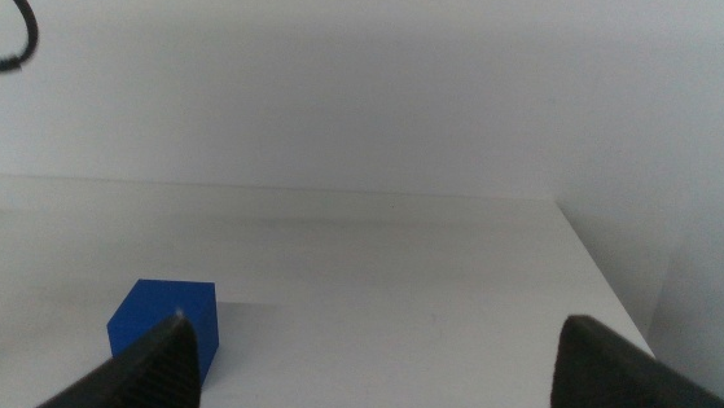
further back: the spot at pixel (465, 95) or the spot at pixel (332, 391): The spot at pixel (465, 95)
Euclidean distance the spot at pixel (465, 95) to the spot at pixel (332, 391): 36cm
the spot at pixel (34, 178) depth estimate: 65cm
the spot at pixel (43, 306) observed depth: 44cm
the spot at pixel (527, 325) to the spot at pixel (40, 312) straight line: 37cm
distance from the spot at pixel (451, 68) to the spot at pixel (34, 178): 48cm
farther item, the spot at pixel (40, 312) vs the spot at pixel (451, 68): The spot at pixel (451, 68)
